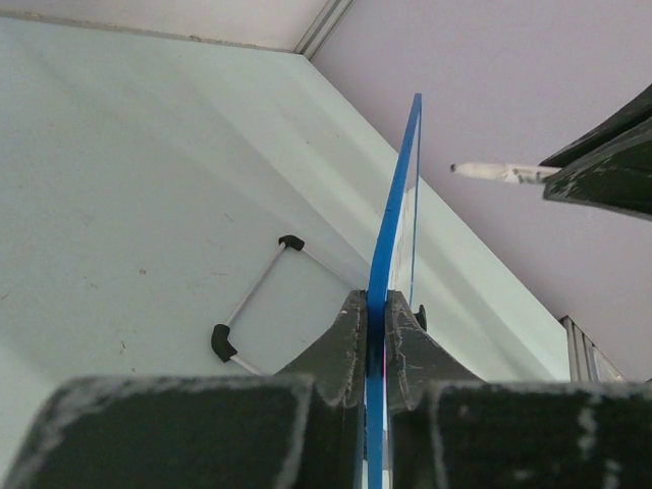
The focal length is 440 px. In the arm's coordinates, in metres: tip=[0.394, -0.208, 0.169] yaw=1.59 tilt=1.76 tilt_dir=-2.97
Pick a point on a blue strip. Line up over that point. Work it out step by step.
Blue strip: pixel (379, 272)
Where the gripper would land: (176, 488)
Error right in the image ≈ -0.008 m (measured parallel to the ground, though from here the point appears right of the landing spot)
Error up in the image ≈ -0.002 m
Image right, in the arm's axes = (cos(yaw), sin(yaw)) = (cos(1.59), sin(1.59)) = (-0.019, 1.000)
Image up, in the arm's axes = (-sin(yaw), cos(yaw)) = (-1.000, -0.019)
Move = error right × image right + error up × image up = -0.008 × (-0.019, 1.000) + (-0.002) × (-1.000, -0.019) = (0.002, -0.008) m
New position = tip + move = (0.394, -0.208) + (0.002, -0.008) = (0.396, -0.216) m
Length of the move = √(0.002² + (-0.008)²) = 0.008 m
Already lined up (within 0.02 m)? 0.008 < 0.02, so yes
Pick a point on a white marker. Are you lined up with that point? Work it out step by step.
White marker: pixel (514, 173)
Where the gripper would land: (176, 488)
Error right in the image ≈ 0.063 m
Error up in the image ≈ 0.111 m
Image right, in the arm's axes = (cos(yaw), sin(yaw)) = (cos(1.59), sin(1.59)) = (-0.019, 1.000)
Image up, in the arm's axes = (-sin(yaw), cos(yaw)) = (-1.000, -0.019)
Move = error right × image right + error up × image up = 0.063 × (-0.019, 1.000) + 0.111 × (-1.000, -0.019) = (-0.112, 0.061) m
New position = tip + move = (0.394, -0.208) + (-0.112, 0.061) = (0.282, -0.147) m
Length of the move = √((-0.112)² + 0.061²) = 0.128 m
Lined up (within 0.02 m)? 0.128 ≥ 0.02, so no
